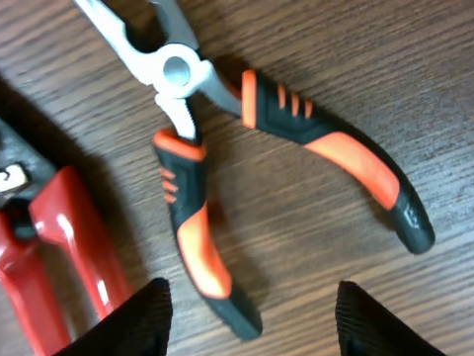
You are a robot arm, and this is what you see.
The horizontal and vertical correction to target the orange-and-black pliers at pixel 188,185 is 2.2 cm to the left and 2.4 cm up.
Only counting the approach direction, the orange-and-black pliers at pixel 188,185 is forward of the fingertip plane by 2.4 cm.
